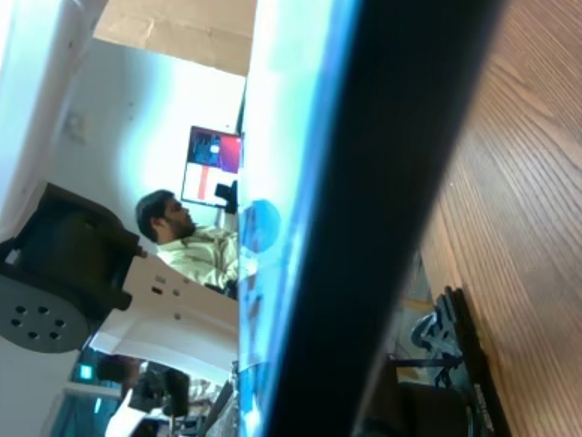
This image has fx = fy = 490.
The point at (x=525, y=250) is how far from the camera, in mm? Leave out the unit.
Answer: 439
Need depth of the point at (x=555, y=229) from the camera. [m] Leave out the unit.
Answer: 0.407
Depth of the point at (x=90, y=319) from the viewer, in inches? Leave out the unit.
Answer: 12.2
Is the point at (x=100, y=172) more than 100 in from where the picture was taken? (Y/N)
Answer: Y
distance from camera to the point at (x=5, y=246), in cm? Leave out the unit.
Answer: 29.3
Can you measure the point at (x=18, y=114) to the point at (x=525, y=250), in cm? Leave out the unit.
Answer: 40.9
